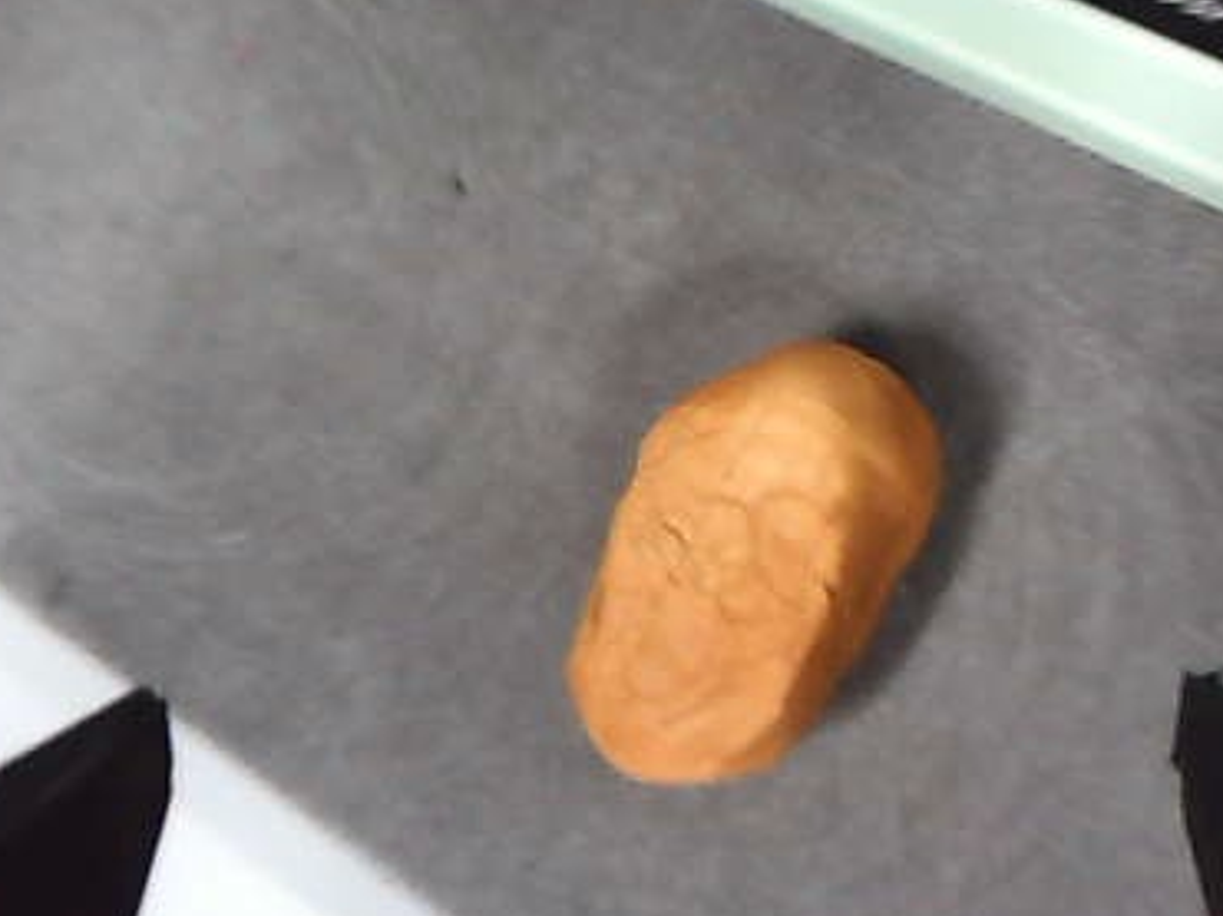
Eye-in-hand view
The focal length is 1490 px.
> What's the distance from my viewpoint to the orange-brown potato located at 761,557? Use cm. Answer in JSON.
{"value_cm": 26.6}
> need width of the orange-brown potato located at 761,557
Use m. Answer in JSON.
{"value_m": 0.054}
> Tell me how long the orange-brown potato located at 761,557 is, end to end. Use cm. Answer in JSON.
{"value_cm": 9.0}
